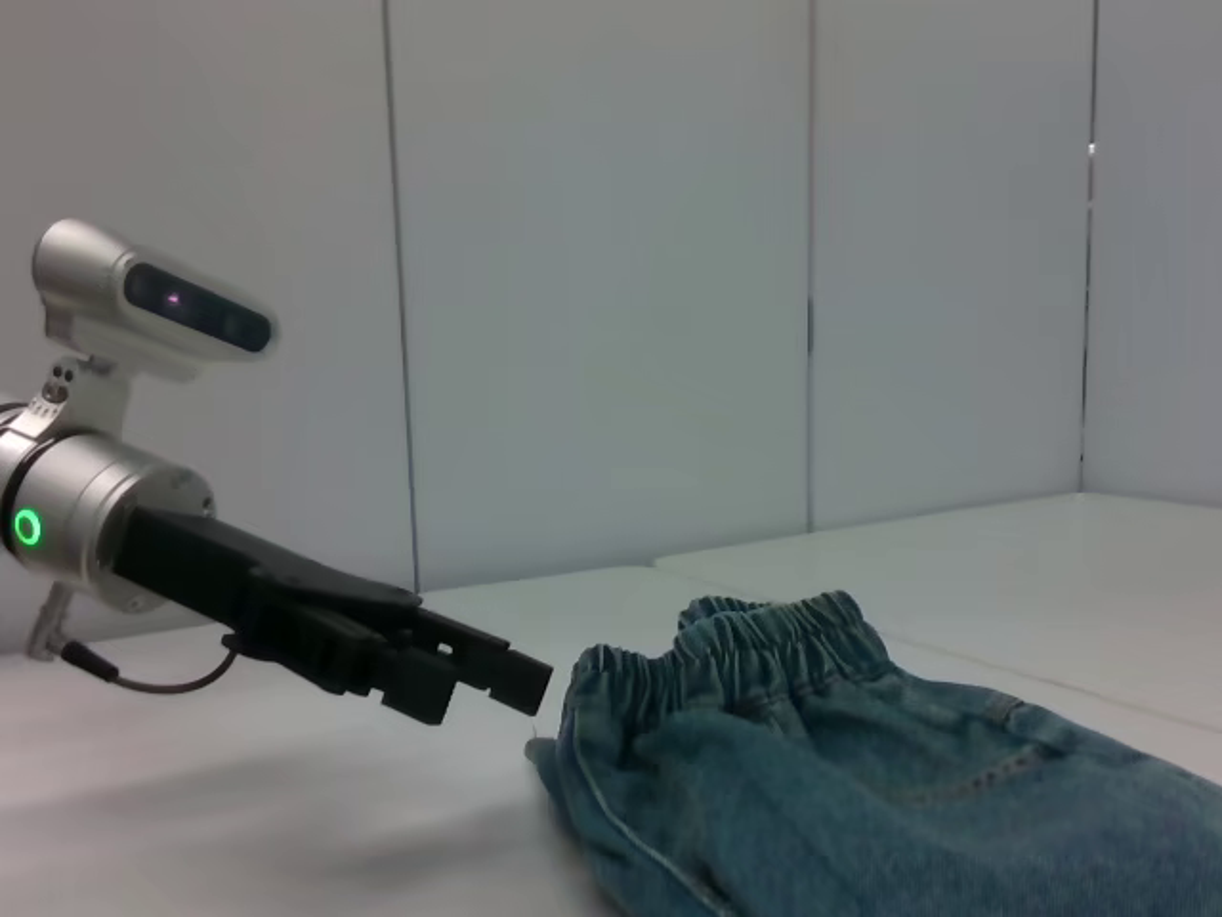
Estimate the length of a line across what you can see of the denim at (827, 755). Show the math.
Actual size ≈ 25.7 cm
Opposite edges: (529, 755), (1146, 755)
Size in pixels = 1146 - 529 = 617 px
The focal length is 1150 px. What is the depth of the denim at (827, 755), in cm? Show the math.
Distance from the camera = focal length · actual size / size in pixels = 1150 · 25.7 / 617 = 47.9 cm
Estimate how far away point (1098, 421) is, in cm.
122.7
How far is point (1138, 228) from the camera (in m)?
1.169
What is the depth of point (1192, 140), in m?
1.121
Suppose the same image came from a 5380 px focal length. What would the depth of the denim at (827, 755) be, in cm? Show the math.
Distance from the camera = focal length · actual size / size in pixels = 5380 · 25.7 / 617 = 224.1 cm
